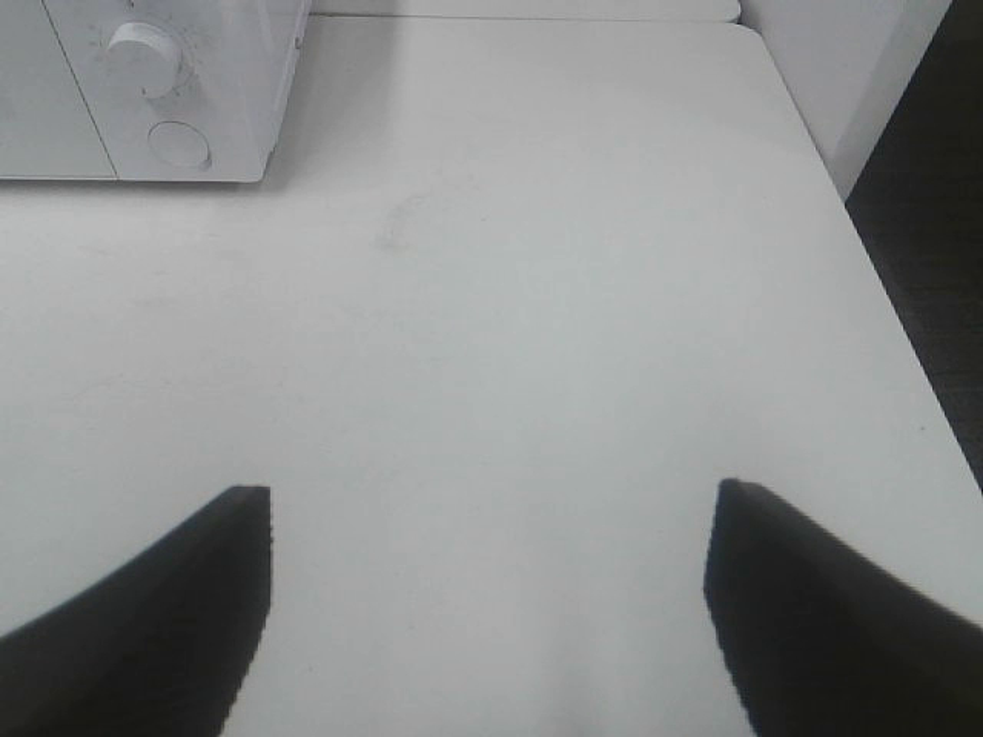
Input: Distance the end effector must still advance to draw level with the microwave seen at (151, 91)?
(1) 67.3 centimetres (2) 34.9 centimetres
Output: 2
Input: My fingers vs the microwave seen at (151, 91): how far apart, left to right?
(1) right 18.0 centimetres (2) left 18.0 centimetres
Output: 2
